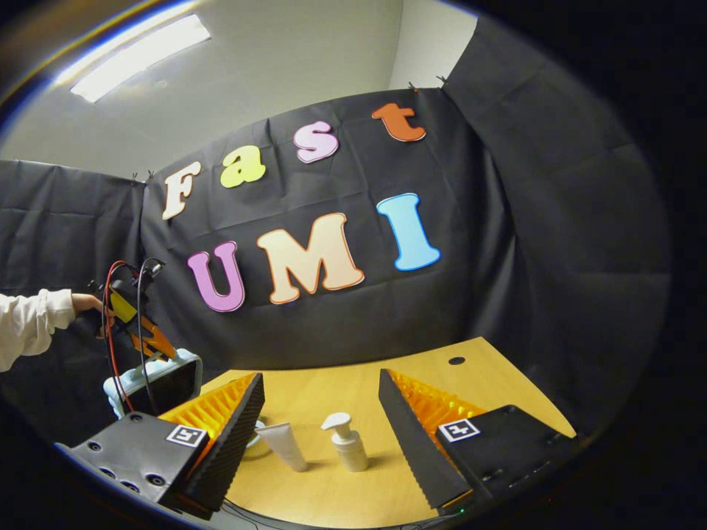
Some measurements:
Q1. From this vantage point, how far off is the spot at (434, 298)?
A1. 81.7 cm.

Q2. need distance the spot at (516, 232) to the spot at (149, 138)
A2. 298.6 cm.

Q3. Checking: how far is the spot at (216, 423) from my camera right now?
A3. 6.9 cm.

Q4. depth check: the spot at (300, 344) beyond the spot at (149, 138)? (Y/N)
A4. N.

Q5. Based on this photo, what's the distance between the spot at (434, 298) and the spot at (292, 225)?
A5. 62.4 cm.

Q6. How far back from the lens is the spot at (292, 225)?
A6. 88.4 cm.

